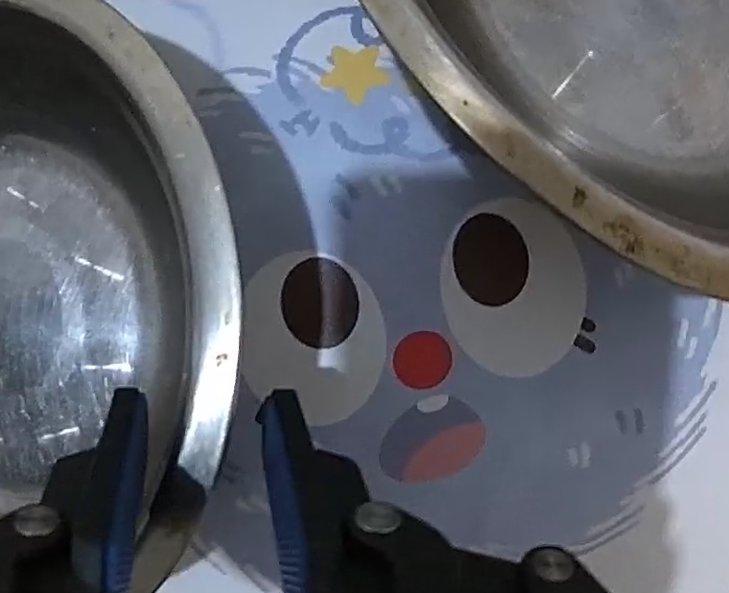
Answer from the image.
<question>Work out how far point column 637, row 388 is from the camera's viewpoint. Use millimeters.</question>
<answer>Its depth is about 148 millimeters.</answer>
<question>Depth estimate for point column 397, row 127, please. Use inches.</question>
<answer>6.0 inches, roughly.</answer>
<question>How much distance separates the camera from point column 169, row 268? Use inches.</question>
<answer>I'd say 5.8 inches.</answer>
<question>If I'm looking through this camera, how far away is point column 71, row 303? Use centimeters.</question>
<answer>15.4 centimeters from the camera.</answer>
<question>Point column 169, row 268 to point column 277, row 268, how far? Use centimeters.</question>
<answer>Approximately 2.9 centimeters.</answer>
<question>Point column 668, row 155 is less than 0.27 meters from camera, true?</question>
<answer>Yes.</answer>
